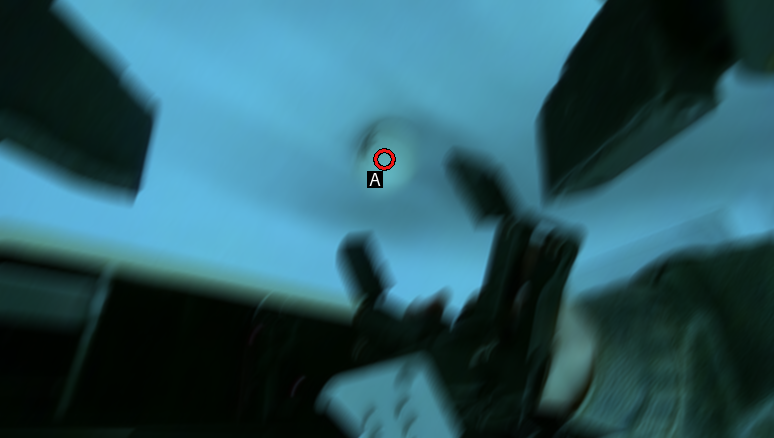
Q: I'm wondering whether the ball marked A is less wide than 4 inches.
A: Yep.
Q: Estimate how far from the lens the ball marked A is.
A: ~9.0 inches.
